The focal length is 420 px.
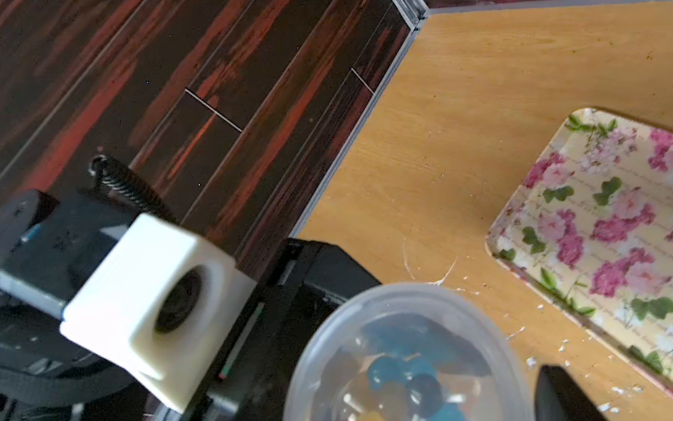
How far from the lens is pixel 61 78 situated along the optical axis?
597 millimetres

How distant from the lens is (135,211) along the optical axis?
0.129 m

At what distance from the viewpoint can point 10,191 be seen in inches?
23.98

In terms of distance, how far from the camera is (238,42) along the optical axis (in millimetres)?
702

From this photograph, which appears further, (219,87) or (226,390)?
(219,87)

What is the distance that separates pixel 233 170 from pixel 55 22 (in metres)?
0.306

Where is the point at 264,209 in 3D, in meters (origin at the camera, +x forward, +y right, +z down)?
(0.816, -0.127, -0.007)

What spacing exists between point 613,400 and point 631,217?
0.543ft

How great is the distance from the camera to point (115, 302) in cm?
11.9

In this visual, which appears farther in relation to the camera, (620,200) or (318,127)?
(318,127)

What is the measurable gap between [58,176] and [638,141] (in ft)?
2.431

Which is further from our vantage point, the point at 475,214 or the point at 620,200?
the point at 475,214

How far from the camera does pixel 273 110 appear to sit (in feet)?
2.526

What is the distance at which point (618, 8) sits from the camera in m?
0.503

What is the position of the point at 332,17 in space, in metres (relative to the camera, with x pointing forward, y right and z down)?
(0.778, -0.004, -0.350)

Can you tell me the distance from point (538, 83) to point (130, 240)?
574mm

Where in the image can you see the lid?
(406, 321)

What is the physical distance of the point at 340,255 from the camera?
0.618 ft
